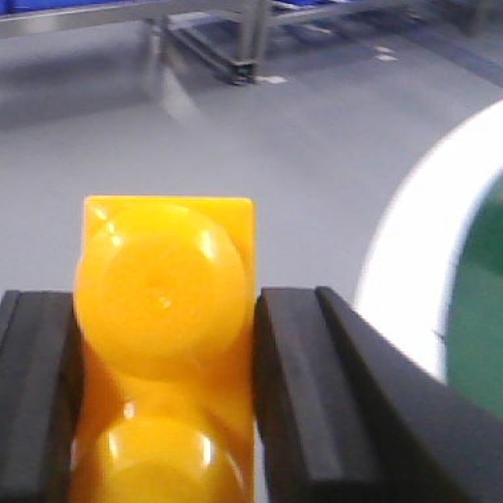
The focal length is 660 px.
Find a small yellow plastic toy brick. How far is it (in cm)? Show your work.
Pixel: (163, 300)
Opposite edges: (84, 349), (249, 350)
Apparent size = sqrt((249 - 84)^2 + (350 - 349)^2) = 165 px
True size: about 2.6 cm
Depth = focal length * true size / apparent size = 660 * 2.6 / 165 = 10.4 cm
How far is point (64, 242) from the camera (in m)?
1.731
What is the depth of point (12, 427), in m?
0.082
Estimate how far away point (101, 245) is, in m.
0.105
